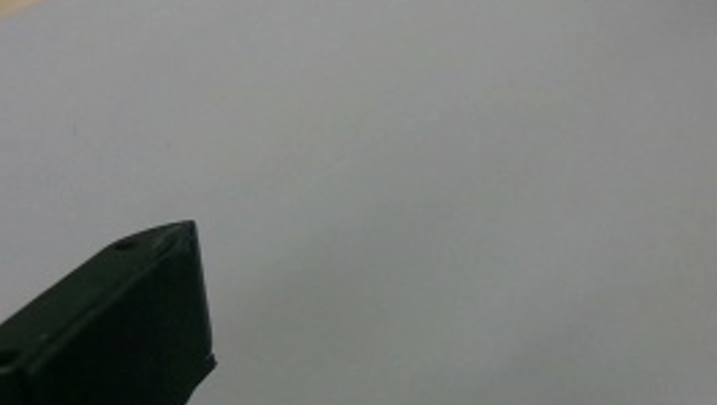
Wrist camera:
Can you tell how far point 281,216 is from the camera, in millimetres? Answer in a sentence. The depth is 233 mm.
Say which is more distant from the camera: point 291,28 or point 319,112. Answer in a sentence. Point 291,28 is further.
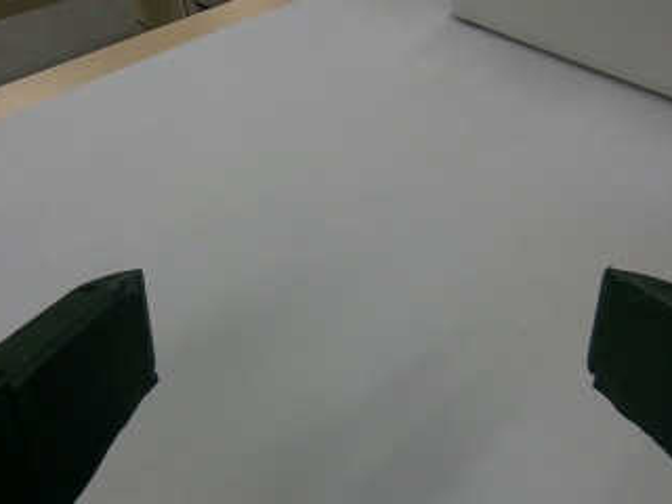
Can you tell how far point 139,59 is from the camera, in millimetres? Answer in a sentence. The depth is 415 mm.
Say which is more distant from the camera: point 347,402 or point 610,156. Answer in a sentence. Point 610,156 is further.
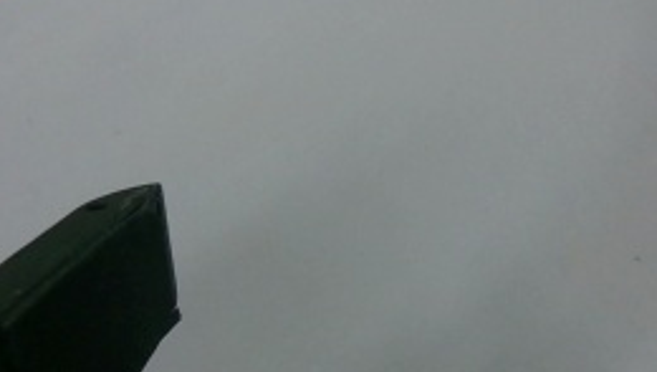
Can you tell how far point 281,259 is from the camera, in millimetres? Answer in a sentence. The depth is 208 mm.
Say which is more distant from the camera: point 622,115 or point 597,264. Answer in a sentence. Point 622,115 is further.
